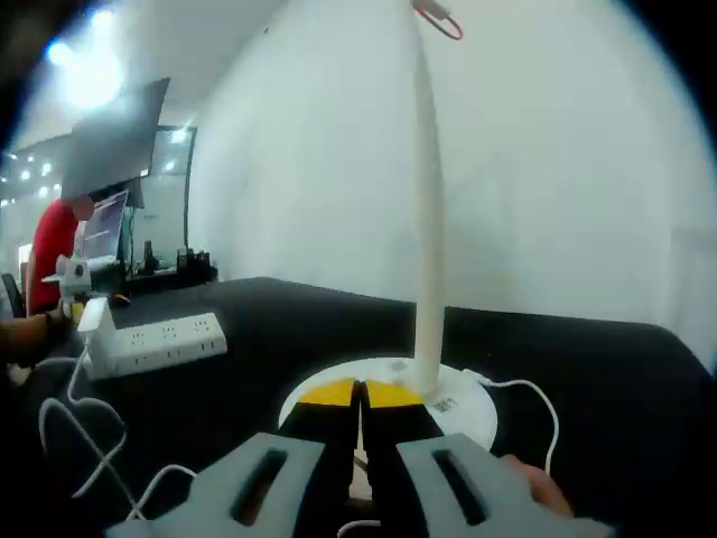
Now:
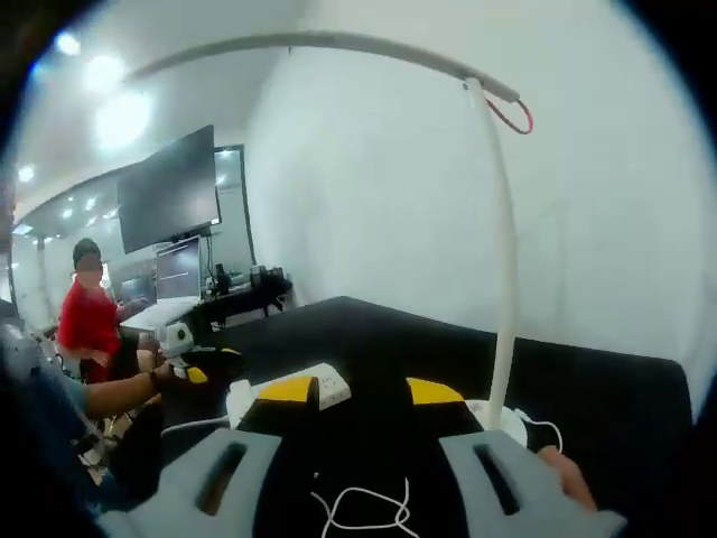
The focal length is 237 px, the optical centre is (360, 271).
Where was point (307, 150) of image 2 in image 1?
[252, 127]
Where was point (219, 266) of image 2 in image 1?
[148, 243]
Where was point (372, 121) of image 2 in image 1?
[317, 93]
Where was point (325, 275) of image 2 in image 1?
[249, 256]
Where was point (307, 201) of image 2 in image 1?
[242, 178]
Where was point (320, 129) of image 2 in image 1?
[268, 105]
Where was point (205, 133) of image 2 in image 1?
[160, 86]
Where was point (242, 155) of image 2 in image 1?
[194, 138]
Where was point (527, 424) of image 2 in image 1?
[488, 388]
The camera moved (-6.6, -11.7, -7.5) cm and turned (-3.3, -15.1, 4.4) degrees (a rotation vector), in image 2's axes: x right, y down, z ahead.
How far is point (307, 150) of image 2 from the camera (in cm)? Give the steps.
In image 1: (252, 127)
Lens distortion: too large to triangulate
Depth ≈ 104.4 cm
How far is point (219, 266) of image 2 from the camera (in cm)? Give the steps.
In image 1: (148, 243)
Lens distortion: too large to triangulate
Depth ≈ 139.2 cm
